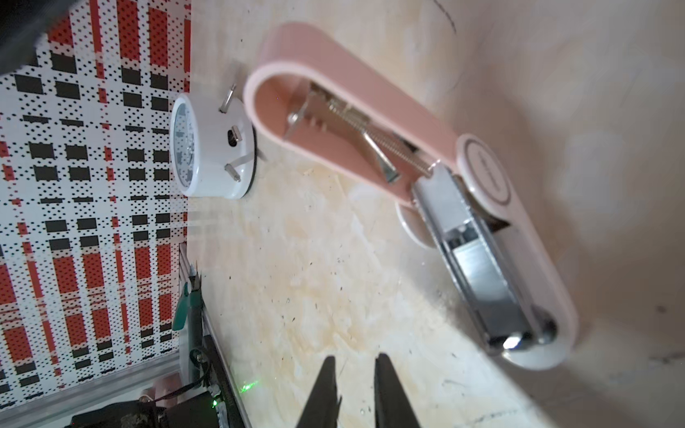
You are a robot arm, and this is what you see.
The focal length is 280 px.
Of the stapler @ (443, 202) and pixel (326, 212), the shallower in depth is the stapler @ (443, 202).
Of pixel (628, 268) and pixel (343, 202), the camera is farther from pixel (343, 202).
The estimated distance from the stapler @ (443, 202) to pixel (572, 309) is 0.046 m.
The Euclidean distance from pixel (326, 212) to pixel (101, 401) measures 0.726 m.
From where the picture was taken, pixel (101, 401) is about 0.574 m away.
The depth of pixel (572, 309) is 0.076 m.
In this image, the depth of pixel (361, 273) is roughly 0.146 m.
